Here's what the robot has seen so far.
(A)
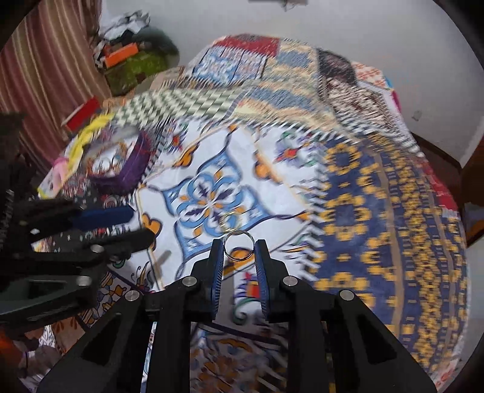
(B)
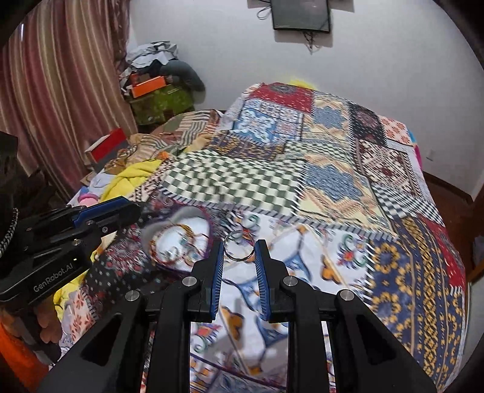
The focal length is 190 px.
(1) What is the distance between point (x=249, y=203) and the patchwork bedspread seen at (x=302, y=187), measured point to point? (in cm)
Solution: about 8.9 cm
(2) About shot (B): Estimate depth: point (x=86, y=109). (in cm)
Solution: about 112.4 cm
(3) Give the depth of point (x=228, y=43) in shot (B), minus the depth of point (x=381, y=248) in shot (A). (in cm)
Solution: 99.8 cm
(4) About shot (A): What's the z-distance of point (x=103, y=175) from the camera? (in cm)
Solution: about 18.4 cm
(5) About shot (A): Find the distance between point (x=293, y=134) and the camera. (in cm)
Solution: about 19.2 cm
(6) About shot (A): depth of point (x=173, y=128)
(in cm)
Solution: about 22.5 cm
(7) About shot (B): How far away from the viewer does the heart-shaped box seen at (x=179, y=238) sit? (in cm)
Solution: about 23.5 cm
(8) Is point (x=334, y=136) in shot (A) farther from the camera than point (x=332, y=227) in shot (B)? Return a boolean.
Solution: false
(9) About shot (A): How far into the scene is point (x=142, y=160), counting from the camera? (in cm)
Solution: about 21.0 cm
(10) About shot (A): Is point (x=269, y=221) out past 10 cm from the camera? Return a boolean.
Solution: true
